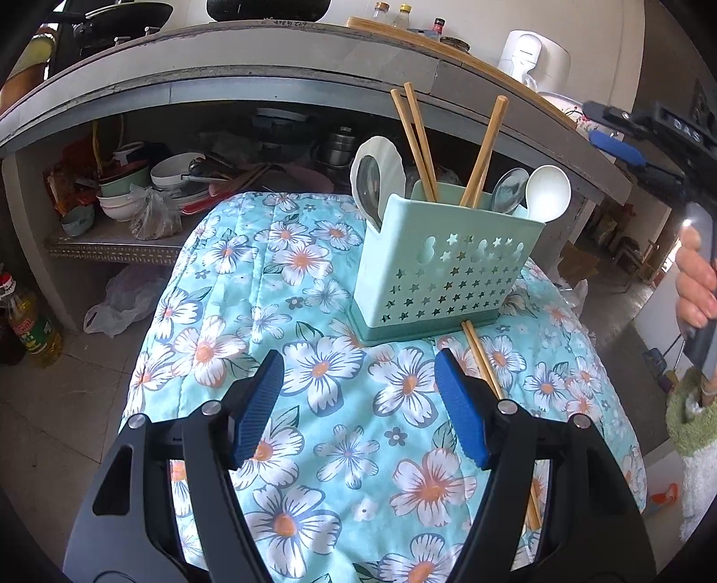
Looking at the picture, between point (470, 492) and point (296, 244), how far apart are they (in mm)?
321

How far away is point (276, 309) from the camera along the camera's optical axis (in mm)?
251

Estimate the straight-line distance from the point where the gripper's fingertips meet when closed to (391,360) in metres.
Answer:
0.12

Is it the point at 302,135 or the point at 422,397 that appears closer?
the point at 422,397

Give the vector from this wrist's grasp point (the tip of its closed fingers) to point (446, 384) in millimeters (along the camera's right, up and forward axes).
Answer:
(35, -5, -28)

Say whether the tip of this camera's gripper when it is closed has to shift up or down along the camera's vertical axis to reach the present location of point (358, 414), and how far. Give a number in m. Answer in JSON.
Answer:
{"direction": "down", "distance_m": 0.067}

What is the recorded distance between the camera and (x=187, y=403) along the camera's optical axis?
165 mm

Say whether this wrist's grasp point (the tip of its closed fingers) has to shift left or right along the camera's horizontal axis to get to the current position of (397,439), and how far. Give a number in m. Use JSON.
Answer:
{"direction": "right", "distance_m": 0.030}

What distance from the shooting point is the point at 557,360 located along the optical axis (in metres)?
0.28

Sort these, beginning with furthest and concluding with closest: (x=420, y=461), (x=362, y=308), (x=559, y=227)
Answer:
1. (x=559, y=227)
2. (x=362, y=308)
3. (x=420, y=461)

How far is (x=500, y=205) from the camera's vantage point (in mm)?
270

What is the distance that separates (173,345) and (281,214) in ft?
0.80

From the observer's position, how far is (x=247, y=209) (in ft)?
1.20

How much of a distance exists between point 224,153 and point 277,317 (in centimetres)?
61.3

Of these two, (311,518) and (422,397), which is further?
(422,397)

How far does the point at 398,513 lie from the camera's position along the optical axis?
0.14 meters

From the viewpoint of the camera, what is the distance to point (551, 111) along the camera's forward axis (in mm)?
315

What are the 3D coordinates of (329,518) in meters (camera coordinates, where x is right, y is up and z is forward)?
(-0.021, -0.153, 0.132)

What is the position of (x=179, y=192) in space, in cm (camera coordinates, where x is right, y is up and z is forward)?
(-41.1, 21.0, 50.0)

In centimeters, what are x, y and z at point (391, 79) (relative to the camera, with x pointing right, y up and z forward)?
(4.0, 26.0, 27.7)

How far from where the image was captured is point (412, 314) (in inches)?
10.01

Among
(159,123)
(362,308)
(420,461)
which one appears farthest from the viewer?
(159,123)

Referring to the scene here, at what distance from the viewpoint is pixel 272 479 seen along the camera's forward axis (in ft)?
0.47

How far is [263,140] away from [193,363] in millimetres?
669

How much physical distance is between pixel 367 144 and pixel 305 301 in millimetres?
158

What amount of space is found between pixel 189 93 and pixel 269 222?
0.802 ft
